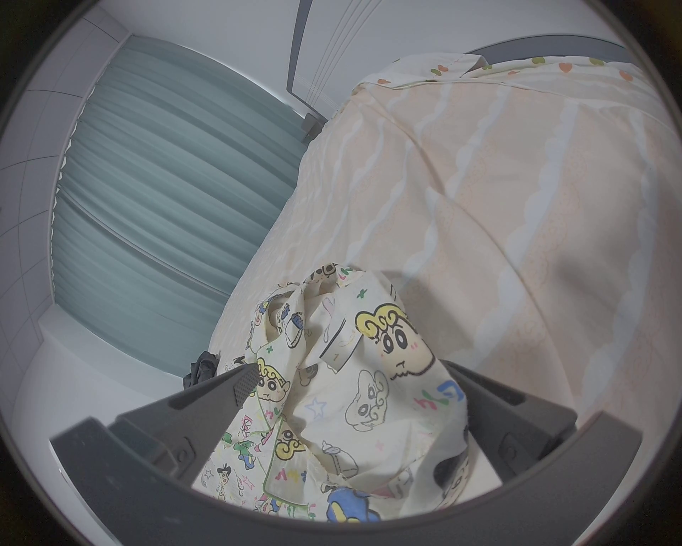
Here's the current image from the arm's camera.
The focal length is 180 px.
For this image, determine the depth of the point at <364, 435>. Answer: 9.2 centimeters
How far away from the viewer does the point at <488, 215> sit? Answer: 9.8 centimeters
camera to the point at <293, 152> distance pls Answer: 134.8 centimeters
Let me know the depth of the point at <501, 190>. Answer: 9.4 centimeters
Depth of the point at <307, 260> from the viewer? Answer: 31.7 centimeters
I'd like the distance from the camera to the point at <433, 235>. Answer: 13.2 centimeters
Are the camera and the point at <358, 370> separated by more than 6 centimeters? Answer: yes
